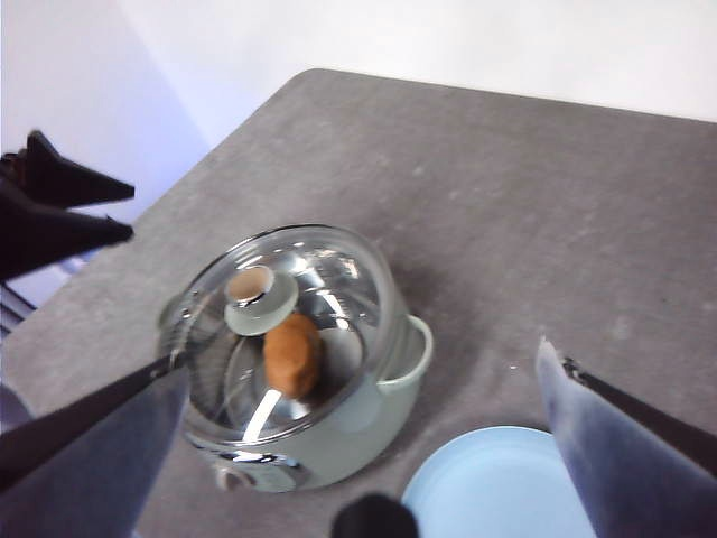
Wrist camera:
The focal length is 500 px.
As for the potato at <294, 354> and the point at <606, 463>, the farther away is the potato at <294, 354>.
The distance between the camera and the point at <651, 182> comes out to 629mm.
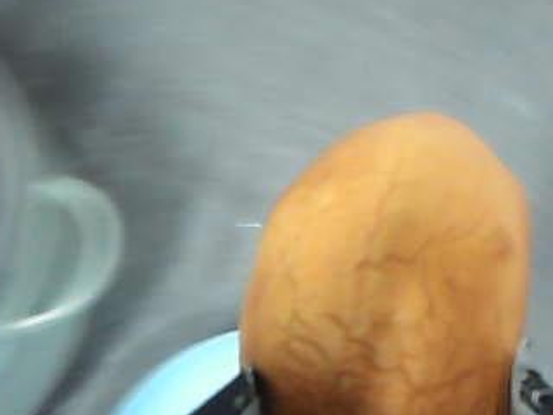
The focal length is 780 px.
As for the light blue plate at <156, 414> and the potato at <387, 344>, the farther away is the light blue plate.
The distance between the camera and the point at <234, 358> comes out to 459mm.
